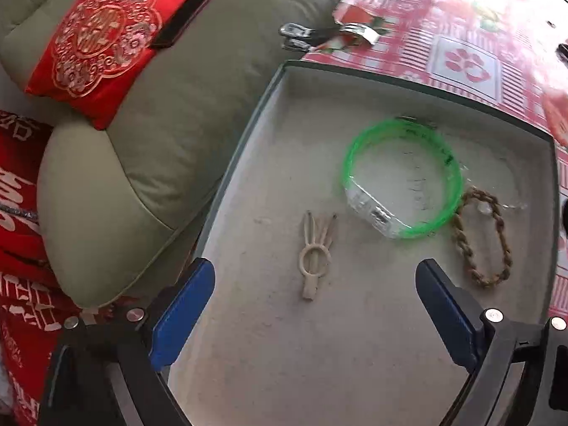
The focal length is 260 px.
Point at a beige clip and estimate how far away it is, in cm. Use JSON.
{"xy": [315, 260], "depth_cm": 14.8}
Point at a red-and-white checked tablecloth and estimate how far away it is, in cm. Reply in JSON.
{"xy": [462, 27], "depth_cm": 20.8}
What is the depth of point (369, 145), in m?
0.169
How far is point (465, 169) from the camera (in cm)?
15.5
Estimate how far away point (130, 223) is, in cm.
29.6
